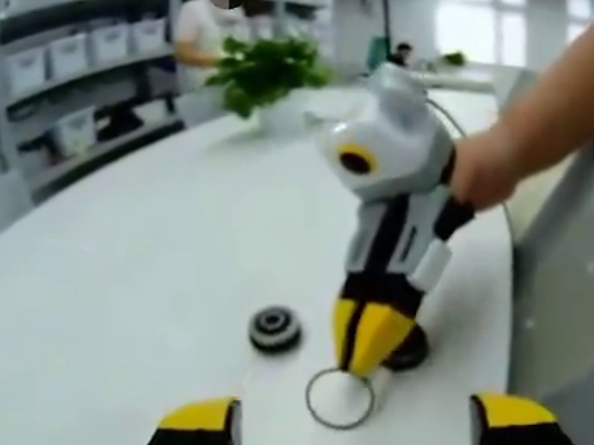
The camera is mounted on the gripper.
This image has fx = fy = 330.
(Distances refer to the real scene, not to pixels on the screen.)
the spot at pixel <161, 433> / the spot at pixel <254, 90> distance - 33.9 in.
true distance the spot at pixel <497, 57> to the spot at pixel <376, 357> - 181.6 in.
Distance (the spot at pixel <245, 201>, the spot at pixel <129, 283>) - 9.0 in.
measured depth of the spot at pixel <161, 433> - 3.0 in.
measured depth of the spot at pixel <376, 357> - 7.3 in.
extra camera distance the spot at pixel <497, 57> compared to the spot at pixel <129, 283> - 116.6 in.
